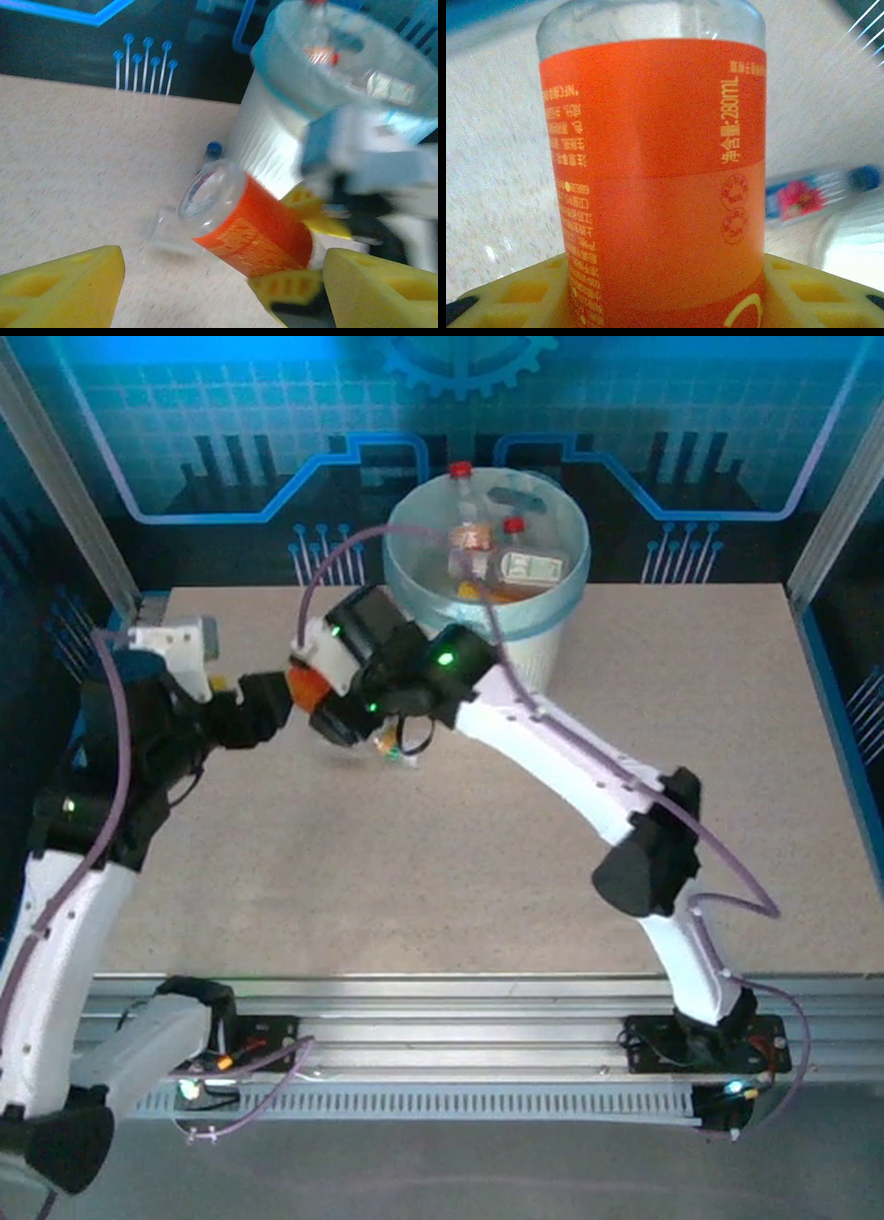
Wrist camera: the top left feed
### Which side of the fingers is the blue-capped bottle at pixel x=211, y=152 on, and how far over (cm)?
left 2.4 cm

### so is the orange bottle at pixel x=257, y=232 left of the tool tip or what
no

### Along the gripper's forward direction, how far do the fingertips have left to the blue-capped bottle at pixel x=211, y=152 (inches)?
16.0 in

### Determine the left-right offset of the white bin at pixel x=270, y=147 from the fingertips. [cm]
right 6.7 cm

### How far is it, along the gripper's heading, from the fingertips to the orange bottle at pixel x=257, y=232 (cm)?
6.0 cm

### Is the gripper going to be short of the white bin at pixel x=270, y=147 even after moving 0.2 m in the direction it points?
yes

